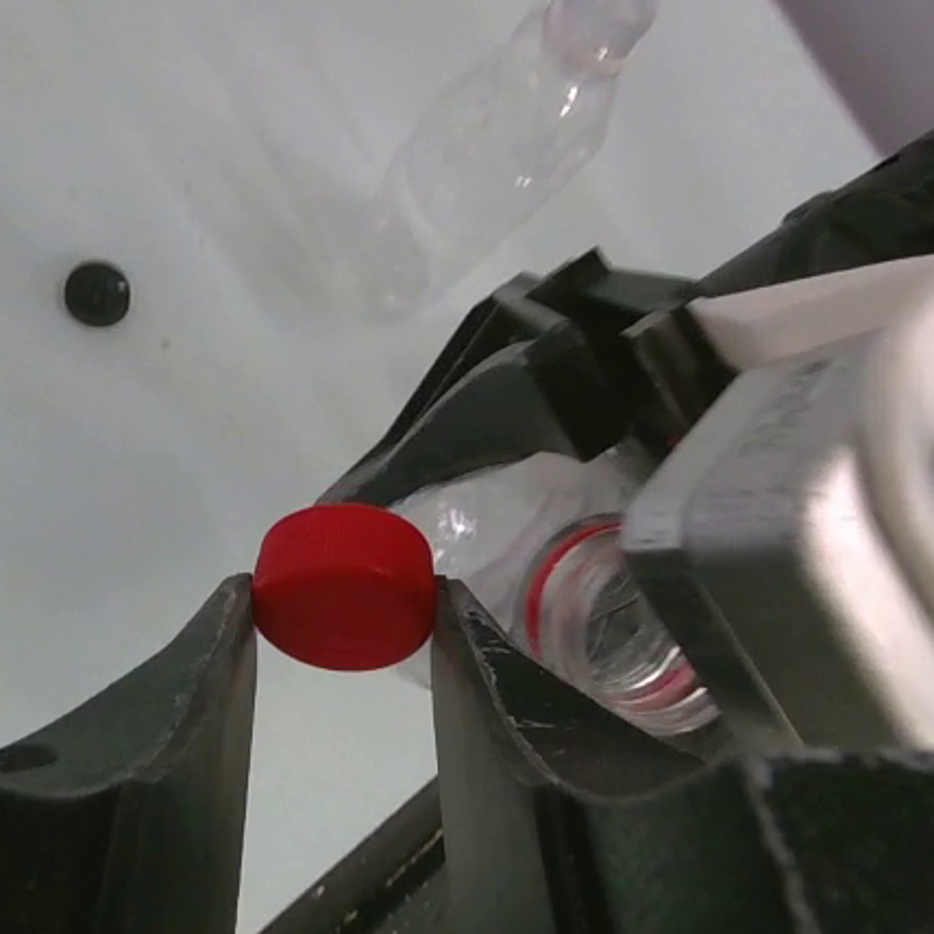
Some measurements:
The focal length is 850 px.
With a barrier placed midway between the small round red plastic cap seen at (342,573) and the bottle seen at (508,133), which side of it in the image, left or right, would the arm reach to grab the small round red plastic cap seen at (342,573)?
left
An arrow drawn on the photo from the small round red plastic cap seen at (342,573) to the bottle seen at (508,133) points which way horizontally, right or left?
right
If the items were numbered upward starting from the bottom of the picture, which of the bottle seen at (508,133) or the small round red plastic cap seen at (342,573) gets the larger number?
the bottle
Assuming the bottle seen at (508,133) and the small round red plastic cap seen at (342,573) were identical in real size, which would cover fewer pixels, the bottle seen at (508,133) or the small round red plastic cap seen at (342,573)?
the bottle
